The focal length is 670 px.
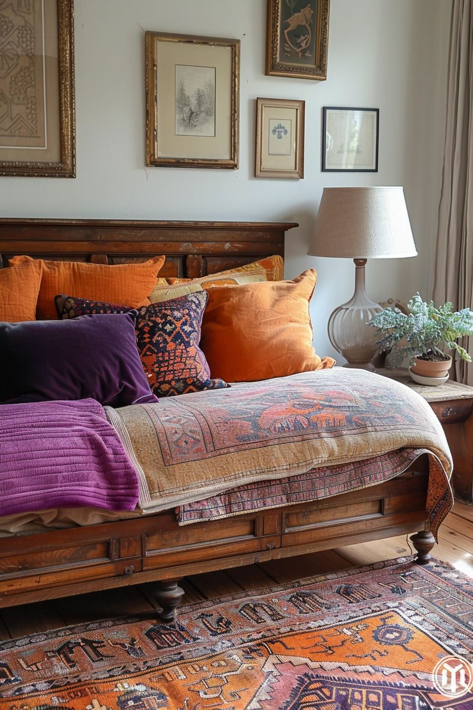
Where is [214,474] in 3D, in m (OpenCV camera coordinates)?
(-0.06, 0.33, 1.84)

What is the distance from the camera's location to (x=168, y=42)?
2.77m

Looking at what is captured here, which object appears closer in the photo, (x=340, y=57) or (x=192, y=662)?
(x=192, y=662)

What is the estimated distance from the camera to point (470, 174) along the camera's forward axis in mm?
3057

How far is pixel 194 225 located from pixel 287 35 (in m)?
0.95

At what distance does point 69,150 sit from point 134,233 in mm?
417

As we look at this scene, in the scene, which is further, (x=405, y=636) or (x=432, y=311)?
(x=432, y=311)

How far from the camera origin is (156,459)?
181cm

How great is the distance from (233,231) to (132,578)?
64.9 inches

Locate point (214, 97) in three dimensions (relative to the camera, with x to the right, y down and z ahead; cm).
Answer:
(-10, -112, 289)

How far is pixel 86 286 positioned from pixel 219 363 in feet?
1.92

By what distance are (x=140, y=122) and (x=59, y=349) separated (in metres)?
1.20

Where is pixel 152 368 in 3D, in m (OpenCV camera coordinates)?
(-0.30, 0.05, 2.34)

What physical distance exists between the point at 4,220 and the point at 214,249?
89 centimetres

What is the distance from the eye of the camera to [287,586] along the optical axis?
214 cm

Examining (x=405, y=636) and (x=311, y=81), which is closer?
(x=405, y=636)

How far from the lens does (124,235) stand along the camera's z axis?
9.18ft

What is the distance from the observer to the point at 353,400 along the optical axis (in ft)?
7.00

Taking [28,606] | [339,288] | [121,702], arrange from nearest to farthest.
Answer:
[121,702], [28,606], [339,288]

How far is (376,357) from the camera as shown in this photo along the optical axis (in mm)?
3111

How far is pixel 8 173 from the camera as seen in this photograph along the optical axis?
2.63 metres

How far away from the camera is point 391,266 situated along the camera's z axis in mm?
3381

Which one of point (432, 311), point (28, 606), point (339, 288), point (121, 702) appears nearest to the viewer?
point (121, 702)
